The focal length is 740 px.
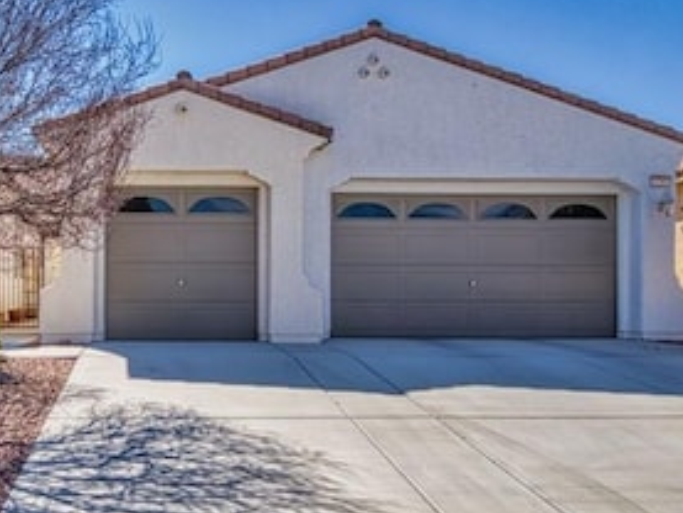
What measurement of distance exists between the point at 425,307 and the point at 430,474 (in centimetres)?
751

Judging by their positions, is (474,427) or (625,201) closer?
(474,427)

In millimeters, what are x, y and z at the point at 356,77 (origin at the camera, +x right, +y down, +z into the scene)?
(190, -3180, 13421)

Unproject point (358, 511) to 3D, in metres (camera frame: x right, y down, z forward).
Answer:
(0.07, 1.76, 5.43)

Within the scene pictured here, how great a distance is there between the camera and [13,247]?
832cm

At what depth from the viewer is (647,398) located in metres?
9.74

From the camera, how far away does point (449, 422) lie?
315 inches

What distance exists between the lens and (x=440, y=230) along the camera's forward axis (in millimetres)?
13915

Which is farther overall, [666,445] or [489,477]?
[666,445]

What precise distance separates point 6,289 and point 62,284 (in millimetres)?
3543

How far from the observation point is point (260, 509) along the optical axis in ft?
17.4

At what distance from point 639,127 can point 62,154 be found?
10.8 metres

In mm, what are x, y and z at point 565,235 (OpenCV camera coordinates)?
(3792, -415, 14468)

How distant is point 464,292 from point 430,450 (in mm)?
7143

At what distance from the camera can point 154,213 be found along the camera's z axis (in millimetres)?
12375

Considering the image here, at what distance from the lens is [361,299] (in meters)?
13.6

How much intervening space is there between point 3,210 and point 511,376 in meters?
6.90

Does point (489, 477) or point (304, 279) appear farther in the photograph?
point (304, 279)

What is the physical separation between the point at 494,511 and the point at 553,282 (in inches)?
361

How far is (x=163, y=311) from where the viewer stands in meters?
12.5

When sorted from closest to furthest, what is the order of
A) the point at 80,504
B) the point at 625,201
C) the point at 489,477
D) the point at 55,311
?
the point at 80,504, the point at 489,477, the point at 55,311, the point at 625,201

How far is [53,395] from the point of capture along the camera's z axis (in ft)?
26.6

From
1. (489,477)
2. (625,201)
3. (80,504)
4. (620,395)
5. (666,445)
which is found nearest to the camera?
(80,504)
